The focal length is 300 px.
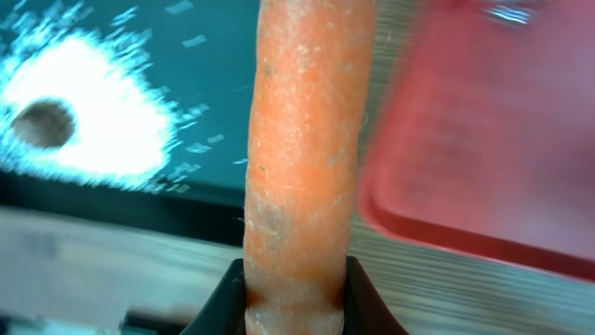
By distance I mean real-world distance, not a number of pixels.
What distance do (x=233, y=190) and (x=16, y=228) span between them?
253 millimetres

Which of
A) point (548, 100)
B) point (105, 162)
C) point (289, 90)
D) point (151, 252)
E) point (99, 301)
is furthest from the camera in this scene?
point (99, 301)

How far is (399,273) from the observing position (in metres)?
0.288

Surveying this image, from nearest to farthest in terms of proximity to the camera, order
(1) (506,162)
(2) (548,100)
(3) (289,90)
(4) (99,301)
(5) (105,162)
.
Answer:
1. (3) (289,90)
2. (2) (548,100)
3. (1) (506,162)
4. (5) (105,162)
5. (4) (99,301)

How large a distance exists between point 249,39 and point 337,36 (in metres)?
0.142

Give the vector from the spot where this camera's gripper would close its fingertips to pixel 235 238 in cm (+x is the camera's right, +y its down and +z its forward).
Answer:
(-5.8, 3.3, 19.1)

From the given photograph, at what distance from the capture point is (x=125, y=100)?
219 millimetres

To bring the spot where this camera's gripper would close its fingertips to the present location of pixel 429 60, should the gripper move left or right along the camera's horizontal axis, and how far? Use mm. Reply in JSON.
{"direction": "right", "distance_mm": 83}

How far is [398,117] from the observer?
20.7 cm

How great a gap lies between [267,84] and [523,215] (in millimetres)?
258

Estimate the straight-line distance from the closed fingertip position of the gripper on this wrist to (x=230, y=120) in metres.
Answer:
0.151

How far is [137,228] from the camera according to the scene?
0.294 metres

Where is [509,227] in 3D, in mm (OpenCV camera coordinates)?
(175, 49, 246)

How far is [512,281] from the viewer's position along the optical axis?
0.278 m

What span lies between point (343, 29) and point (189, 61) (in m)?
0.165

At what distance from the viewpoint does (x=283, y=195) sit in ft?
0.243

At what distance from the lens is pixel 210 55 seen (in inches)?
7.80

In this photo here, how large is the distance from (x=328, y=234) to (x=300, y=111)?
0.032 metres

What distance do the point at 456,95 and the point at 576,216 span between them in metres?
0.148

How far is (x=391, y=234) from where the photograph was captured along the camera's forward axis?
0.252 m

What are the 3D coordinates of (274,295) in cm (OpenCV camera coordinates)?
(-0.6, 3.3, 7.9)

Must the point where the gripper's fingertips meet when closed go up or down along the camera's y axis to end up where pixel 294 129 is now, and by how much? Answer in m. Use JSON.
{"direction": "up", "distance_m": 0.043}

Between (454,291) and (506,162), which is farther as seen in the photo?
(454,291)

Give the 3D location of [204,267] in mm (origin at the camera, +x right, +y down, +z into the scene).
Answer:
(-97, 104, 314)

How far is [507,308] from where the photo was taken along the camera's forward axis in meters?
0.299

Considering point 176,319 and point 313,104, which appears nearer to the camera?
point 313,104
